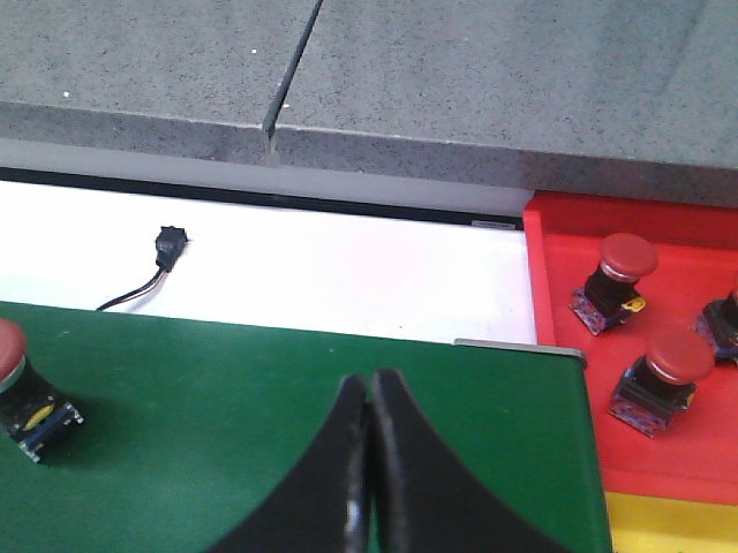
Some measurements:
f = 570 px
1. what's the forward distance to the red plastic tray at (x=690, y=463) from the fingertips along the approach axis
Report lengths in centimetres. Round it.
20 centimetres
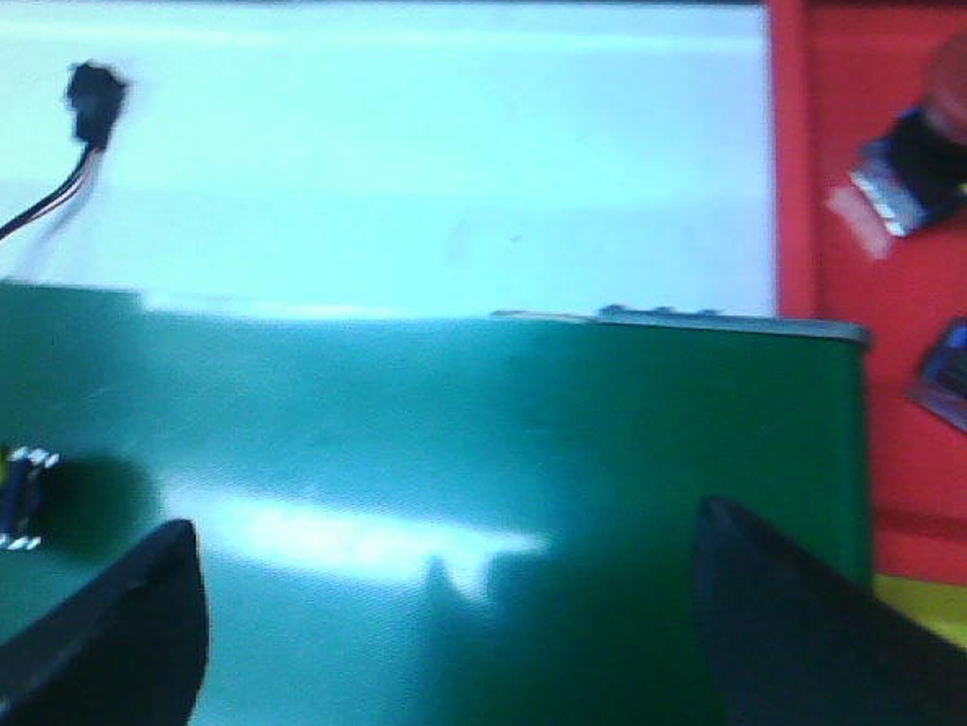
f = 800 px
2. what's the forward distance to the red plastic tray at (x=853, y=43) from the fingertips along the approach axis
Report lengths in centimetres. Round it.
27 centimetres
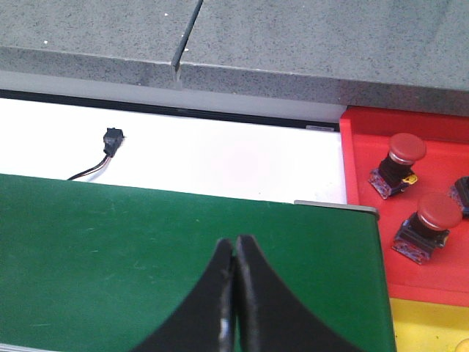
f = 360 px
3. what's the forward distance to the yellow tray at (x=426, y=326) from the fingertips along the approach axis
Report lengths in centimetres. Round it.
17 centimetres
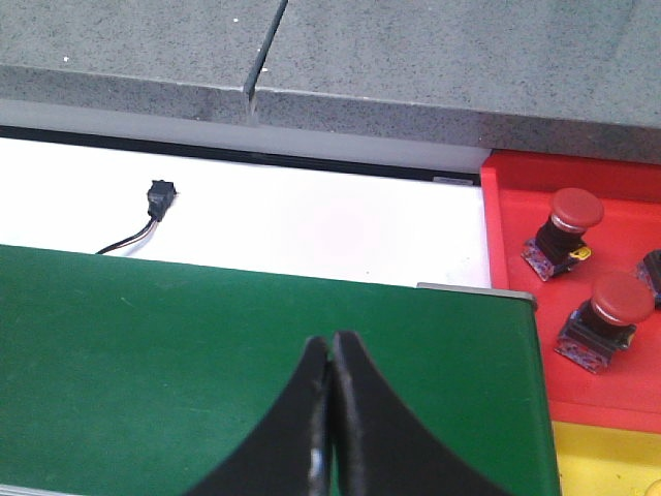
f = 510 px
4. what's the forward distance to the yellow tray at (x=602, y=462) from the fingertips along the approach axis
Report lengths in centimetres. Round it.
17 centimetres
